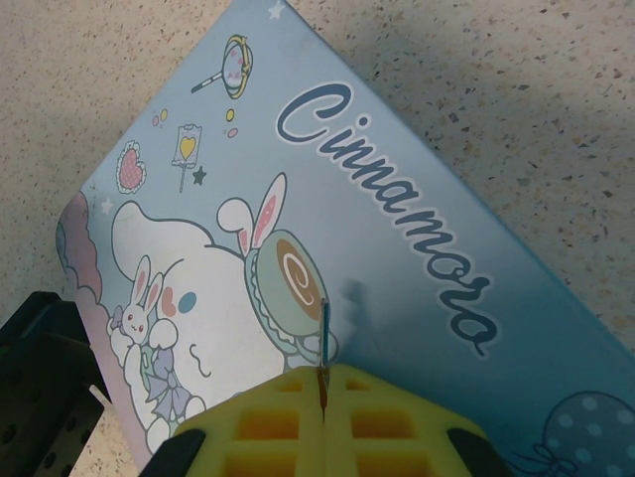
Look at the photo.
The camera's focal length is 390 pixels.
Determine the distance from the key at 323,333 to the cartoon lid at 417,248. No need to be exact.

30 mm

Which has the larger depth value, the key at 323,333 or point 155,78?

That's point 155,78.

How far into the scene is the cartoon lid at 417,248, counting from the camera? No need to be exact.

I'd say 90 mm.

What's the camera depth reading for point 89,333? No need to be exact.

141 mm.

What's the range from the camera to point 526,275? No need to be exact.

Somewhere near 78 mm.

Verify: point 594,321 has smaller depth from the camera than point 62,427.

yep

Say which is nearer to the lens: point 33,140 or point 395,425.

Going with point 395,425.

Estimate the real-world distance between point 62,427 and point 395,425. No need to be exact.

About 178 mm apart.

